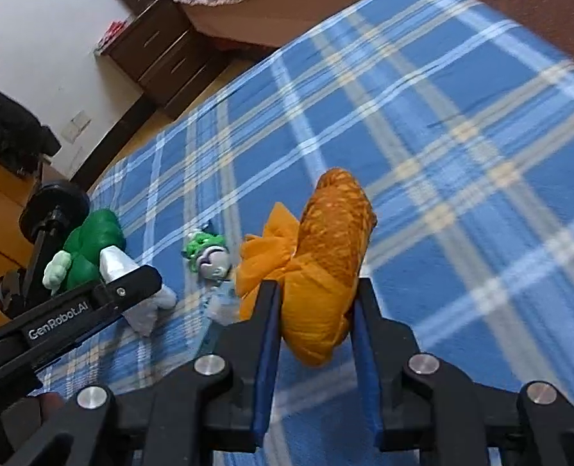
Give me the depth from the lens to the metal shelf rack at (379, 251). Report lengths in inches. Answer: There isn't a metal shelf rack in this view.
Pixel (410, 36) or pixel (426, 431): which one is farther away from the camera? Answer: Pixel (410, 36) is further away.
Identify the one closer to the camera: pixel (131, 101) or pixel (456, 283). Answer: pixel (456, 283)
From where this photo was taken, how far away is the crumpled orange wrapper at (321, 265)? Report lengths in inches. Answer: Its depth is about 4.3 inches.
